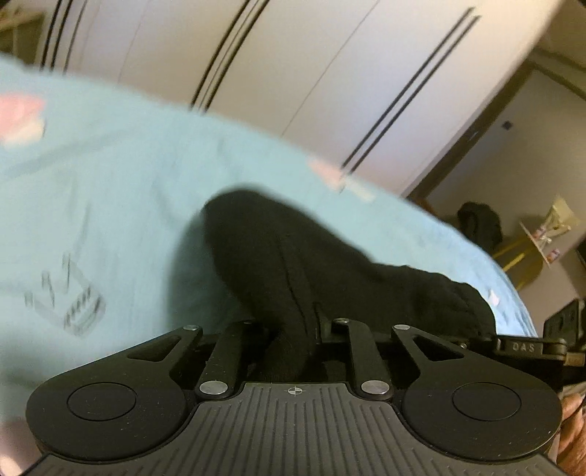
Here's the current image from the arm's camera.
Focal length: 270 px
The camera is separated from pixel [261, 16] by 77 centimetres.
Relative to the camera, pixel [400, 114] sits at a depth of 117 centimetres.
Measured from the camera, pixel [145, 350] is 7 centimetres away.
Pixel [377, 136] has a depth from the camera of 125 centimetres.
Seen from the camera, pixel [423, 60] lies at a depth of 95 centimetres.
The segment joining pixel [377, 136] and pixel [423, 60] has a length of 47 centimetres.
The vector from pixel [451, 106] to pixel [486, 74] has a length of 31 centimetres.
